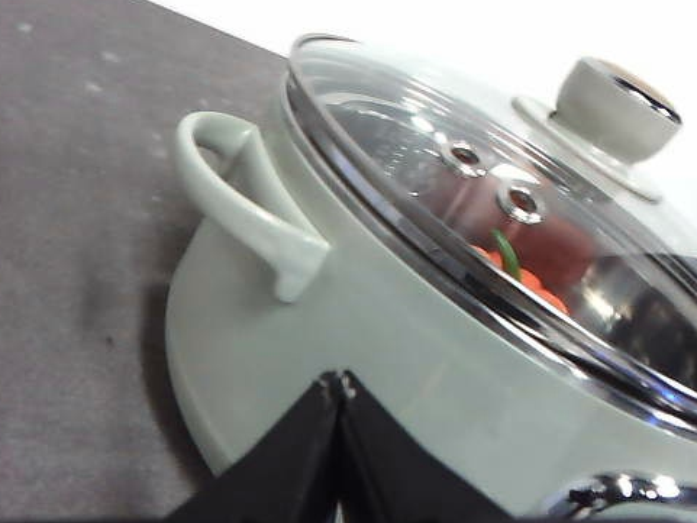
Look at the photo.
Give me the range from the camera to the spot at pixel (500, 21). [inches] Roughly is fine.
approximately 35 inches
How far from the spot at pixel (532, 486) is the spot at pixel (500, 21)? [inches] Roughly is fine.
approximately 32 inches
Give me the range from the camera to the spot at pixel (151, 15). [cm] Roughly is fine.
approximately 67 centimetres
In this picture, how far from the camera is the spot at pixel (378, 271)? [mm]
approximately 185 millimetres
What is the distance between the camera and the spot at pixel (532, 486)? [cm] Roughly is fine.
approximately 19 centimetres
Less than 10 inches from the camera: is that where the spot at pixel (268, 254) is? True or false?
true
